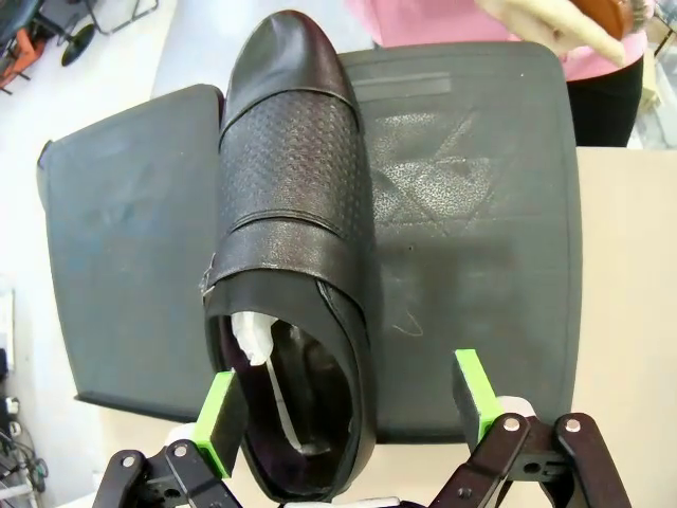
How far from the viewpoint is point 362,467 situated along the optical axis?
0.575 ft

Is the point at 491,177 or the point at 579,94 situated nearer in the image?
the point at 491,177

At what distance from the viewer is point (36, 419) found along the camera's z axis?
1578 mm

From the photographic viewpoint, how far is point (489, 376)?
0.223 meters

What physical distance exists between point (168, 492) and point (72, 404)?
204.1cm

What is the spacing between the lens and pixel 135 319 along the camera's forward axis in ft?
0.911

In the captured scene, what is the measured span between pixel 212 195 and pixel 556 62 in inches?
9.52

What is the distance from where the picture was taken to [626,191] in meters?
0.274

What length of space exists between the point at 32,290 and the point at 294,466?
2.292m

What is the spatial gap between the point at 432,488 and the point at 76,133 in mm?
440

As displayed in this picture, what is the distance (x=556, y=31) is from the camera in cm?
18.8

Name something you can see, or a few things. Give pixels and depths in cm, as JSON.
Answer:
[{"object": "matte-black stand", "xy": [476, 211], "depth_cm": 21.4}]

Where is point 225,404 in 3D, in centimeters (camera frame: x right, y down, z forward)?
(-3.7, 4.7, 11.4)

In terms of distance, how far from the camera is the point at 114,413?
0.366 metres

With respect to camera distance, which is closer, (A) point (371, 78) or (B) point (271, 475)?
(B) point (271, 475)

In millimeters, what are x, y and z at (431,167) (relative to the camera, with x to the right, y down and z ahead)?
(53, -54, 217)

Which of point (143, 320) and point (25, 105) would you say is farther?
point (25, 105)

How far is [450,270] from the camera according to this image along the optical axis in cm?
22.2
